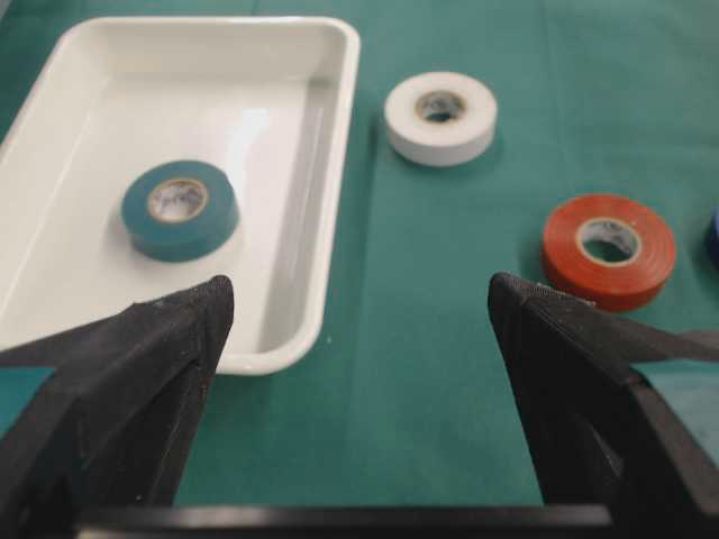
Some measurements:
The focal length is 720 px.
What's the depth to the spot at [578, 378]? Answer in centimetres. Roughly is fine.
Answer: 11 cm.
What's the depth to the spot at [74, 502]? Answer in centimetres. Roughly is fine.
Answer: 9 cm.
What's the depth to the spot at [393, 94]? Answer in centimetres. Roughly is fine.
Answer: 51 cm.
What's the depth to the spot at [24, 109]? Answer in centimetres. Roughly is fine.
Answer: 49 cm.
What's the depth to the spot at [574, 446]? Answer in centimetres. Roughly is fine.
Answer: 13 cm.
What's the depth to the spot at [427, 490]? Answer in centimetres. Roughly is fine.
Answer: 36 cm.
